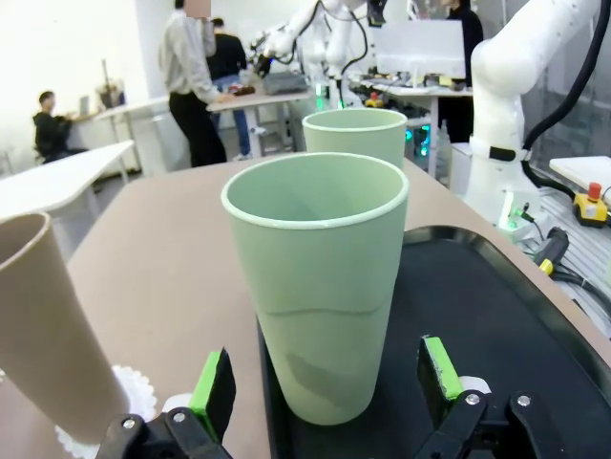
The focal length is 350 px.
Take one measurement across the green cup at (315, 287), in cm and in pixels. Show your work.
Actual size ≈ 7.1 cm
Edges: (255, 306), (398, 263)
Size in the image = √((398 - 255)² + (306 - 263)²) = 149 px
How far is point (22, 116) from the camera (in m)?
3.142
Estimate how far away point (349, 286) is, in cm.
13.9
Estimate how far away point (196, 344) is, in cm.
28.9
